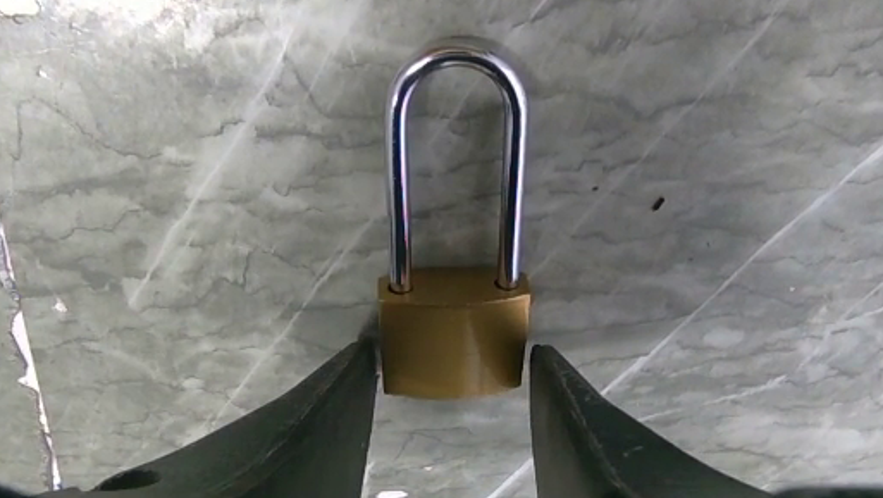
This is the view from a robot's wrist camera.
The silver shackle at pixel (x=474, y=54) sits 11.0 centimetres from the camera.
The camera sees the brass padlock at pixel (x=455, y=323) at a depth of 13.5 centimetres.
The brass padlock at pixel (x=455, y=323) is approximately 2.5 centimetres in width.
